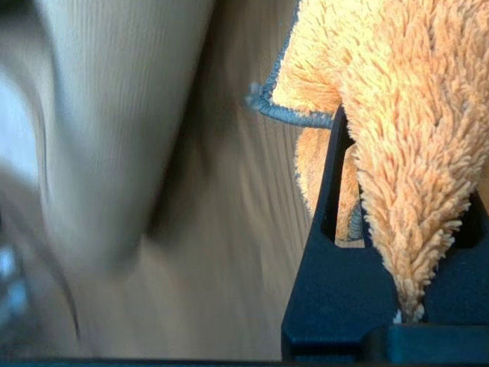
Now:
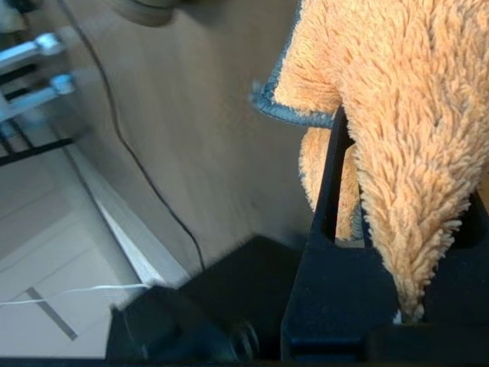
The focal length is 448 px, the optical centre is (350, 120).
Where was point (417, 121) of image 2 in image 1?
moved
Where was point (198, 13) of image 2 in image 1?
[161, 246]
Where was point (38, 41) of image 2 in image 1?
[0, 263]
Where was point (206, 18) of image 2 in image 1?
[168, 250]
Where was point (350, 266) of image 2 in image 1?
on the gripper
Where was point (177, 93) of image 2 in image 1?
[143, 304]
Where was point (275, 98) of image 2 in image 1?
on the gripper
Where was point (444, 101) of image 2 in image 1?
moved
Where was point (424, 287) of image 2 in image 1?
on the gripper
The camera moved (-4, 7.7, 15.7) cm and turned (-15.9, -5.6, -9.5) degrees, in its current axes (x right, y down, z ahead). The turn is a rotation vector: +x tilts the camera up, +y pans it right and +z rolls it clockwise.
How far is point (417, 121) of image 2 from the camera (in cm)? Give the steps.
In image 1: it moved, so can't triangulate
Depth by eye ≈ 7.9 cm
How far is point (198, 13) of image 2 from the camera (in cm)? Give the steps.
In image 1: (161, 246)
Lens distortion: small
With the camera's turn undone = (161, 246) rotated by (15.9, 5.6, 9.5) degrees = (208, 90)
Shift in y = 90 - 13 = 77 px
Pixels from centre = 90 - 120 = -30 px
Depth = (focal length × move down - pixels from centre × move ahead) / shift = (448 × 7.7 - (-30) × 15.7) / 77 = (3449.6 - (-471)) / 77 = 3920.6 / 77 = 50.9 cm
